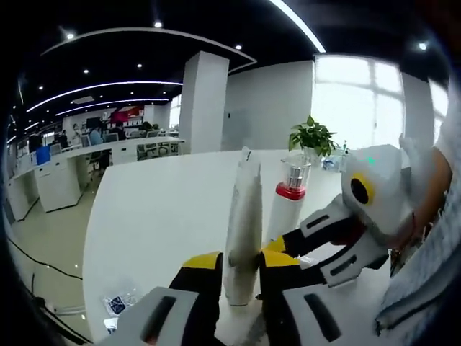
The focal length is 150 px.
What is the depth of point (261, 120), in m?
2.982
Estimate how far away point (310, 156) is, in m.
1.101
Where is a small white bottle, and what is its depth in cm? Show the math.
Pixel: (290, 190)
Edge pixels: (273, 198), (302, 204)
Span in pixels = sqrt((302 - 273)**2 + (204 - 198)**2) = 30 px
Real span ~ 4.2 cm
Depth = focal length * real span / span in pixels = 150 * 4.2 / 30 = 21.0 cm
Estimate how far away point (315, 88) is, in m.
2.040
